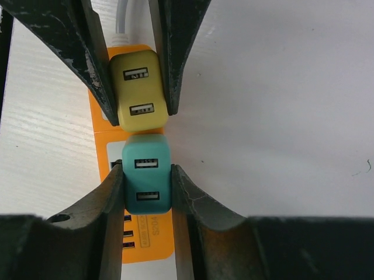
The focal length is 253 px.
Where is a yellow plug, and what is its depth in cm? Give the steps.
Pixel: (140, 89)
Edge pixels: (132, 52), (145, 130)
Apparent size = √((145 − 132)² + (130 − 52)²) = 79 px
Actual size ≈ 3.9 cm
Distance = focal length × actual size / apparent size = 253 × 3.9 / 79 = 12.5 cm
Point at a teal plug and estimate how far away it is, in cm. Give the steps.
Pixel: (147, 176)
Edge pixels: (146, 135), (146, 214)
Apparent size = 214 − 135 = 79 px
Actual size ≈ 4.3 cm
Distance = focal length × actual size / apparent size = 253 × 4.3 / 79 = 13.8 cm
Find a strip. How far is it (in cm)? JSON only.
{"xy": [152, 239], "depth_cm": 18.7}
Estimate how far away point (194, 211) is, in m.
0.08
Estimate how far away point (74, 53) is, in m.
0.09
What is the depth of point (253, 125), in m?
0.20
